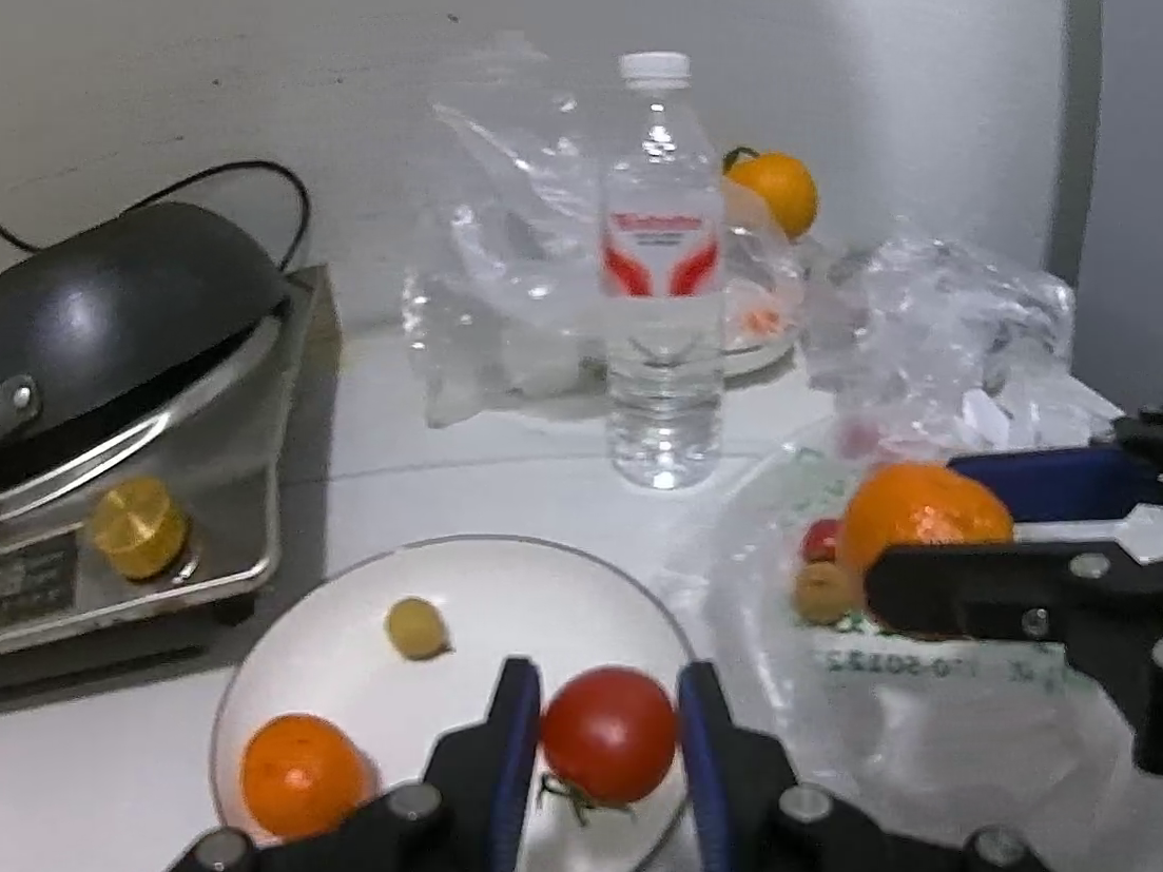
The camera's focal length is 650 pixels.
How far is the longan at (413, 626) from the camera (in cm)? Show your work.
Actual span ~ 2.6 cm
Edge pixels: (403, 599), (427, 660)
Apparent span = sqrt((427 - 403)**2 + (660 - 599)**2) = 66 px
Distance = focal length * actual span / apparent span = 650 * 2.6 / 66 = 25.6 cm
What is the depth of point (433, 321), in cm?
37.7
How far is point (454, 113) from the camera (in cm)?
30.7
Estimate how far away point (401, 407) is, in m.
0.45
